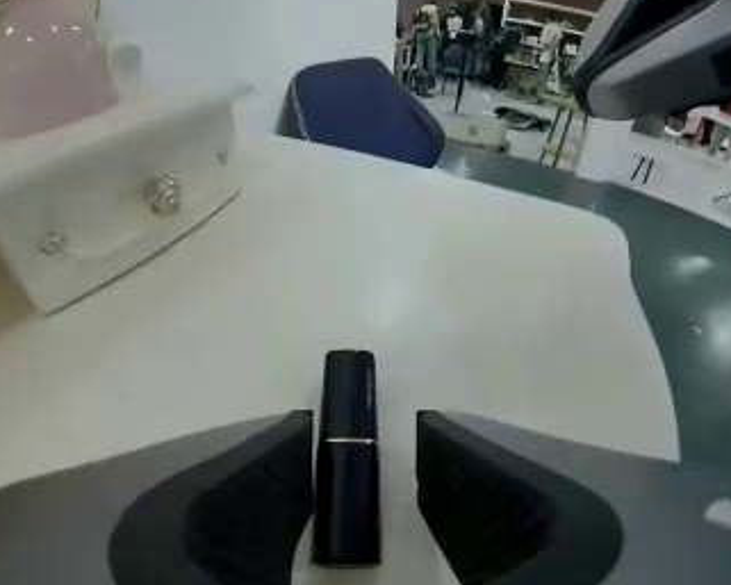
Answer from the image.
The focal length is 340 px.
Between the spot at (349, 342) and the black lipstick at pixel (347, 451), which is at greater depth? the spot at (349, 342)
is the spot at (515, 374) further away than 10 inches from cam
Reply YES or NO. NO
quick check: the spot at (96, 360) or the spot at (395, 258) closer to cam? the spot at (96, 360)
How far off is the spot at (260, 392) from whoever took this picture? 5.6 inches
